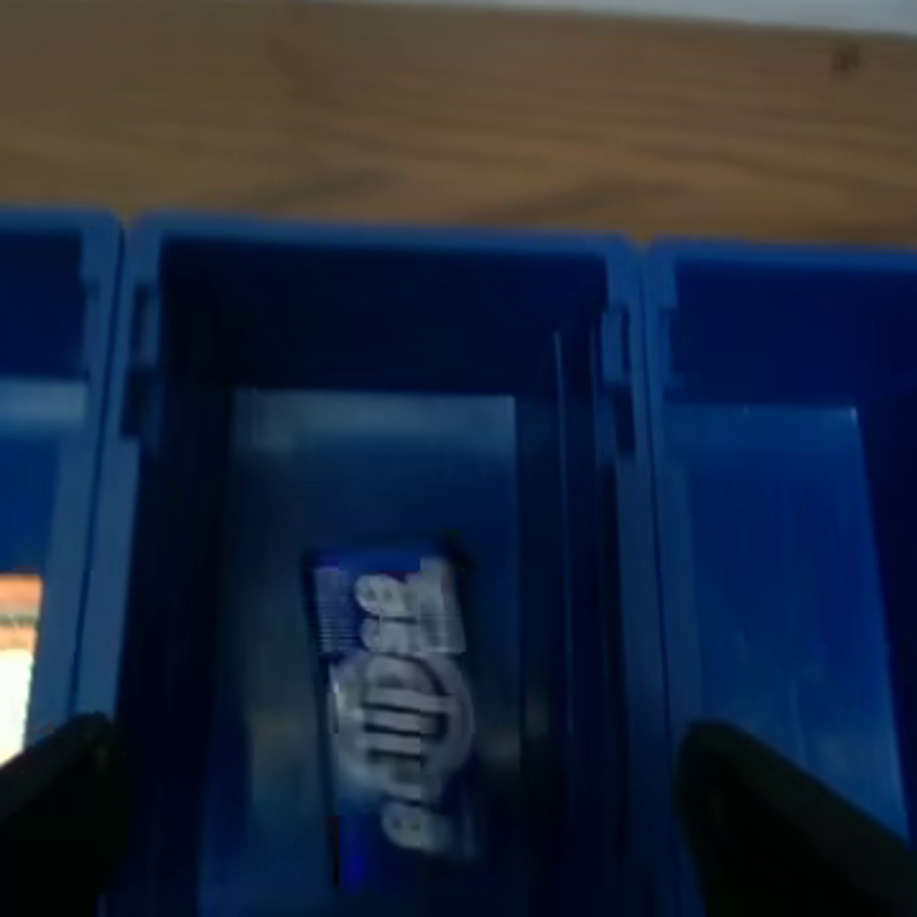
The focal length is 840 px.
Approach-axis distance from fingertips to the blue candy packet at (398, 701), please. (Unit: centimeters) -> 7.2 centimeters.
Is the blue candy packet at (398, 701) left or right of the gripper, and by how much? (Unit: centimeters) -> Left 0.6 centimeters.
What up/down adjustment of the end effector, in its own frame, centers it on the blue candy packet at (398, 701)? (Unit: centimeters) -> Down 6.7 centimeters.
